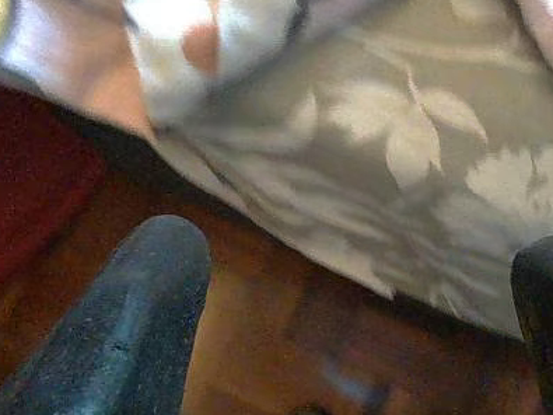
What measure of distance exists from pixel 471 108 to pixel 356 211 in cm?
11.9

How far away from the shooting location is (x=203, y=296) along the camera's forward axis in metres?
0.098

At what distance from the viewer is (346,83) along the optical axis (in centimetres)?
29.9

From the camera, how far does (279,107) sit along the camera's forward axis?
0.312m

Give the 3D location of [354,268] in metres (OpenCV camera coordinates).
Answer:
(0.067, 0.053, 0.484)

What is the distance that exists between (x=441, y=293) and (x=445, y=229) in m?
0.132

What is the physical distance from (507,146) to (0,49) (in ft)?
0.821

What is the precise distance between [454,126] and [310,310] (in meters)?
0.412

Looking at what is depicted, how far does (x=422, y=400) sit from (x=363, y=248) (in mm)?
291

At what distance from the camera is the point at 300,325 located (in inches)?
26.10

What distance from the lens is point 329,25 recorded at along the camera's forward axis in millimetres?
279

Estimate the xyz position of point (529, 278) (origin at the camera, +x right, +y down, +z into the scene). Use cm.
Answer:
(4.3, 1.2, 9.3)

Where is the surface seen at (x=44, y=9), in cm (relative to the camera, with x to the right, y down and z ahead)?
(-10.7, -9.1, 27.4)

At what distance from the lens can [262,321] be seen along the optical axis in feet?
2.177

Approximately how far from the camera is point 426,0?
28.7 centimetres

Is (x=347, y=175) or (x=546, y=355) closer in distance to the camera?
(x=546, y=355)

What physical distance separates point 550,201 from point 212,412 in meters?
0.477

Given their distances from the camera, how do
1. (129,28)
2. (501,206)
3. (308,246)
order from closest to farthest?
(129,28) → (501,206) → (308,246)

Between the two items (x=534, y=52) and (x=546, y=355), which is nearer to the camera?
(x=546, y=355)

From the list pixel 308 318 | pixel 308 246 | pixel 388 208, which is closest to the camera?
pixel 388 208

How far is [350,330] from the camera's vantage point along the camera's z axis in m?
0.663

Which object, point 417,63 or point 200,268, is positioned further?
point 417,63

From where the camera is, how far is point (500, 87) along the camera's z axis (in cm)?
28.3
